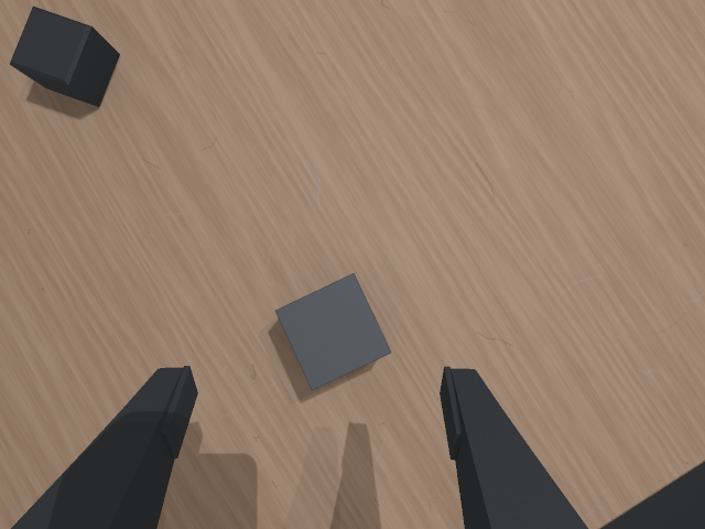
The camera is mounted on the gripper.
Operator: Check whether the block seen at (333, 332) lies at a greater depth than point (662, 367). (yes/no)
Robot: no
Operator: Give me the range from the camera to point (594, 311). Round it.
Robot: 25 centimeters
Operator: How much distance lies between point (97, 289) and the block seen at (333, 332), point to point? Round it.
Robot: 13 centimeters
Operator: What's the distance to point (77, 130) from the camera position? Round it.
Robot: 26 centimeters
